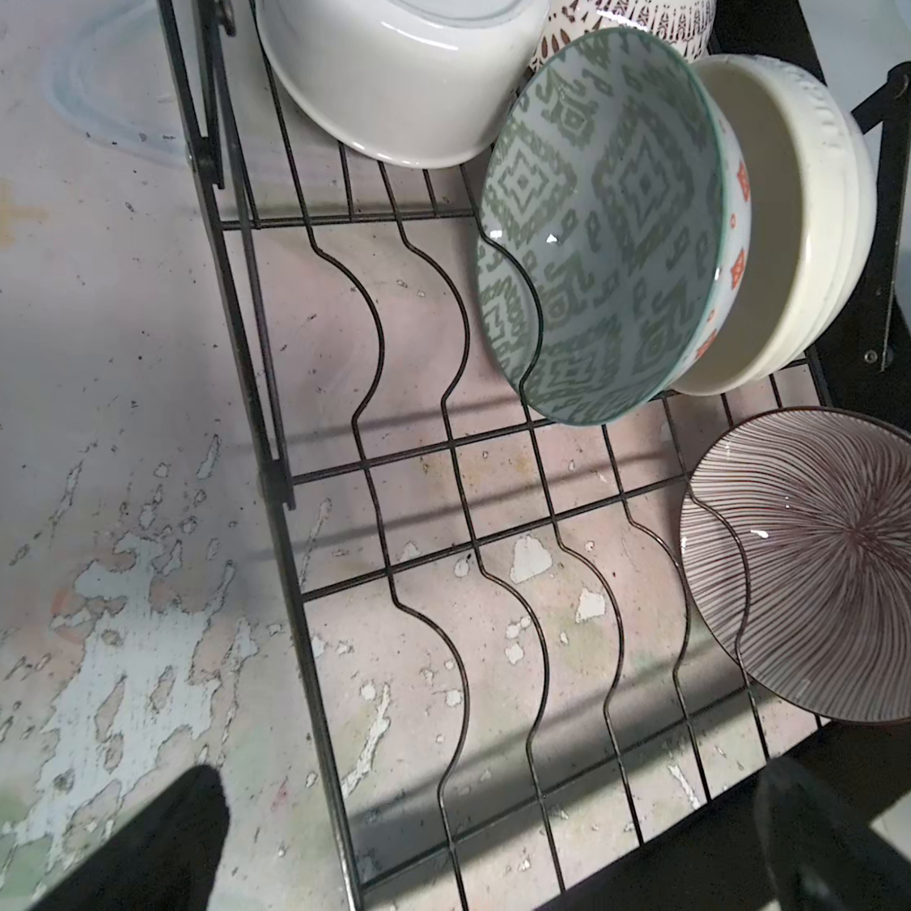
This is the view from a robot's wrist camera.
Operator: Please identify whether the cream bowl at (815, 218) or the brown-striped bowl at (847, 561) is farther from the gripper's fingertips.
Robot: The brown-striped bowl.
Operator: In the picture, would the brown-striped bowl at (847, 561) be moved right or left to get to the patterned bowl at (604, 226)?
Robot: Left.
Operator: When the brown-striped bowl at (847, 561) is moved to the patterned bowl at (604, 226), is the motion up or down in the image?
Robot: Up.
